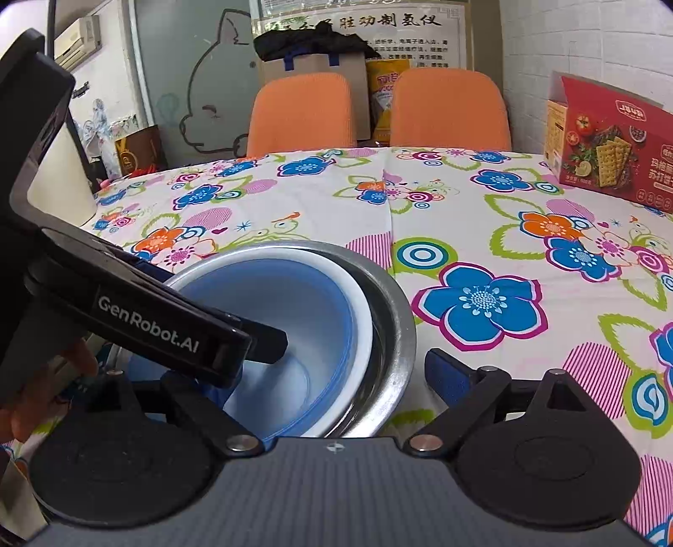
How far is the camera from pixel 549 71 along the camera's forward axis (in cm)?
62.0

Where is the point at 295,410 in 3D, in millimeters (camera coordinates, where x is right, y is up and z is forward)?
(-18, -60, 130)

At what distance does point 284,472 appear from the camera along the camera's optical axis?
0.156 ft

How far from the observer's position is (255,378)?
0.144m

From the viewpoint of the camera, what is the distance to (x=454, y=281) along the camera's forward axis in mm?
211

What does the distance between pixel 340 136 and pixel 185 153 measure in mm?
1195

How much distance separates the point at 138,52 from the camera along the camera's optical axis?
1.206 m

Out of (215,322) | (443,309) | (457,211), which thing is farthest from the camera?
(457,211)

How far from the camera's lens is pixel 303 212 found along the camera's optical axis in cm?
32.3

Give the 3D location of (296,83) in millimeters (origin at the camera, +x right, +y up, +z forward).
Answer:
(-126, 603, 853)

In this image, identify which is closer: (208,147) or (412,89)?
(412,89)

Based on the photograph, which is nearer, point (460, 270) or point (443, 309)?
point (443, 309)

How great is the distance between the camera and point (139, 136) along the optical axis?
1367 millimetres

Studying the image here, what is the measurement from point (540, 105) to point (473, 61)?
18.81 inches

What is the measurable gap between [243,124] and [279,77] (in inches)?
18.06

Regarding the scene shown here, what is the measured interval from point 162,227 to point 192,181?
0.171m

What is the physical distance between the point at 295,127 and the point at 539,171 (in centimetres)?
73.5

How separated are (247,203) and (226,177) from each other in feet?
0.463

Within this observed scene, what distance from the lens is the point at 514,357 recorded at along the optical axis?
151 mm

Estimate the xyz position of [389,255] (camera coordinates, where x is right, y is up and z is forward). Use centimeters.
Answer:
(4.1, 1.6, 24.4)

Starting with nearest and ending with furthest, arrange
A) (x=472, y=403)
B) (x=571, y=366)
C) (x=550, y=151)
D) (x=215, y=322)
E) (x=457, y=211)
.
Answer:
(x=472, y=403) → (x=215, y=322) → (x=571, y=366) → (x=457, y=211) → (x=550, y=151)

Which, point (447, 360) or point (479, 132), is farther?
point (479, 132)

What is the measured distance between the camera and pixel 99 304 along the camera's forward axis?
0.244 ft
